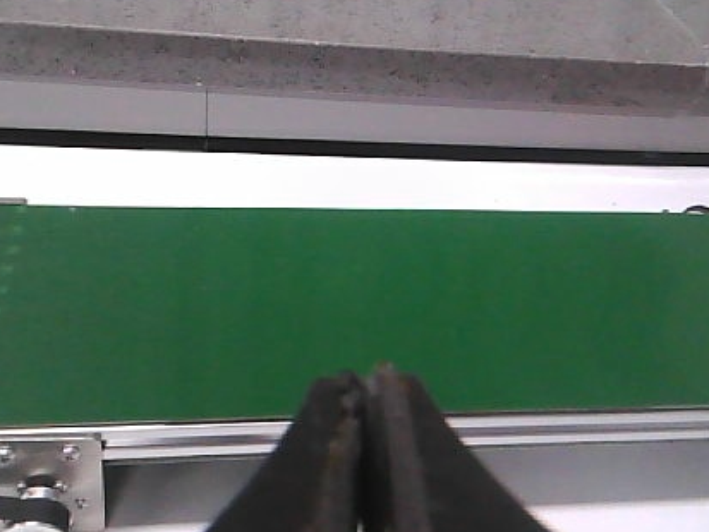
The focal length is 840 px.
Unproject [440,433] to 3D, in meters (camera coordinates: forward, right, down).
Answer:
(0.097, 0.010, 0.019)

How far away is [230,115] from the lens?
620mm

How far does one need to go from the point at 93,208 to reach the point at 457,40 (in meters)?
0.294

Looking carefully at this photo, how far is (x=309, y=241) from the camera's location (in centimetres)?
45.3

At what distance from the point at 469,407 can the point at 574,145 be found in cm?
36.1

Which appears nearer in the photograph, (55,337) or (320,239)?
(55,337)

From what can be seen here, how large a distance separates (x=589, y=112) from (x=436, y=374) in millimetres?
338

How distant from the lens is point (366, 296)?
0.426m

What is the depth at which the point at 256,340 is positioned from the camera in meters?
0.394

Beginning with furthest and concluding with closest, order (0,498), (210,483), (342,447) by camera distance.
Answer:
1. (210,483)
2. (0,498)
3. (342,447)

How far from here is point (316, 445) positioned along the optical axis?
95 millimetres

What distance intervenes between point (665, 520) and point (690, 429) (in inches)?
2.24

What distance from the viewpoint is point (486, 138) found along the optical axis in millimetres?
660

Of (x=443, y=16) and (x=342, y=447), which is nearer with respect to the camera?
(x=342, y=447)

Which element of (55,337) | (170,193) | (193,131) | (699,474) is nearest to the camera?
(55,337)

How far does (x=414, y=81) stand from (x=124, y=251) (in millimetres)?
270

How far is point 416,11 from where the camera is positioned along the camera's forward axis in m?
0.636

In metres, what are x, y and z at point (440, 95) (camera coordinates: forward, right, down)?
(0.618, 0.063, -0.126)

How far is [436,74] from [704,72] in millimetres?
203

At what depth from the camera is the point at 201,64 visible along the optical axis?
57.9cm

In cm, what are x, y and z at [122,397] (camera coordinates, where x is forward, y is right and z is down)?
(36.0, -9.8, 5.5)

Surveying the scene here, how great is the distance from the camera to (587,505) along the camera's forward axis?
43.2cm

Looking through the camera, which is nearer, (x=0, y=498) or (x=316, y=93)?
(x=0, y=498)
